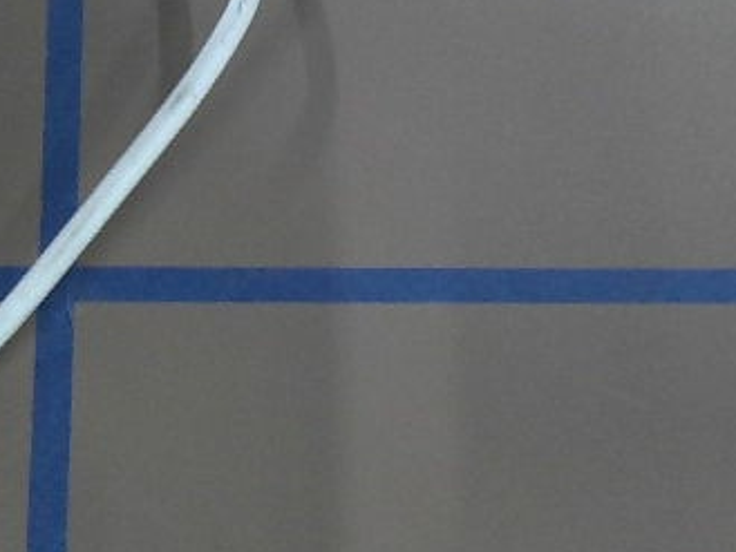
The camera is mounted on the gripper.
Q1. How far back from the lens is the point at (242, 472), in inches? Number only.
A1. 10.6

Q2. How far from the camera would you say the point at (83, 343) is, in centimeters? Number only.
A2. 27.4

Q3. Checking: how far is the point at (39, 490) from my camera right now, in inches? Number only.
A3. 10.4

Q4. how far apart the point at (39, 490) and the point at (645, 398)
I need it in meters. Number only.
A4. 0.165

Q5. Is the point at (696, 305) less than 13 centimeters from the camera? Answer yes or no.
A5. no

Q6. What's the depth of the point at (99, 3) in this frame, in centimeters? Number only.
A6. 29.7

